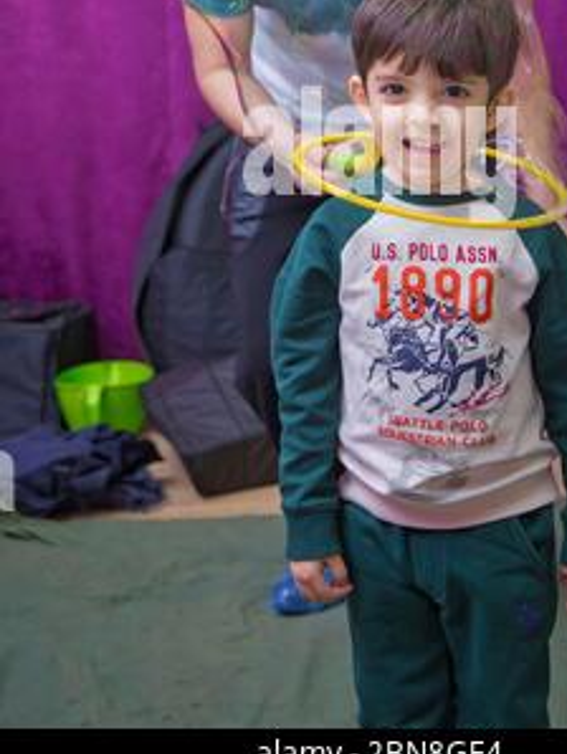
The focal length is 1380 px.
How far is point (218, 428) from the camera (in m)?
2.53
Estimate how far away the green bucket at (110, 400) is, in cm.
276.8
